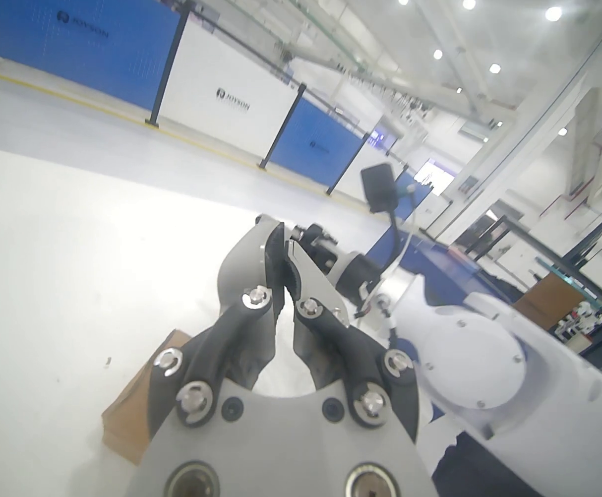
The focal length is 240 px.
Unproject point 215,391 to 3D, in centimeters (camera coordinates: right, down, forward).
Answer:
(-2.3, 3.8, 6.1)

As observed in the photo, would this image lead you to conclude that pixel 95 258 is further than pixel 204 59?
No

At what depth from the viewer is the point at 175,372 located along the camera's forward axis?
0.222ft

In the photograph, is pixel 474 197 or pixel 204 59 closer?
pixel 204 59

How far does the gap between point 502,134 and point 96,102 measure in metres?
7.857

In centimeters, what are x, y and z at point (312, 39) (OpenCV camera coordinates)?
(25.3, -451.8, 492.6)

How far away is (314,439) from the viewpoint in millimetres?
54

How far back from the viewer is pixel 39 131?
1415 mm

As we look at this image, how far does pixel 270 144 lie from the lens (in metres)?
3.274

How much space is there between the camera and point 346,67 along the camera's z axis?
5.409 metres

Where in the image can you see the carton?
(136, 405)

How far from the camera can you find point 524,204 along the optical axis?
20.562ft

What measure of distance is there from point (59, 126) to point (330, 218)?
3.004 m

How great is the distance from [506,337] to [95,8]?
3.236m

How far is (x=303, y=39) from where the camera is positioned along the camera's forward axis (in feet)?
16.048

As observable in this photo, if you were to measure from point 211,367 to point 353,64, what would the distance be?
7044mm

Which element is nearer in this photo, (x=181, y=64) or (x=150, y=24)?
(x=150, y=24)

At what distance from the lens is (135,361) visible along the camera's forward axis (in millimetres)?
239
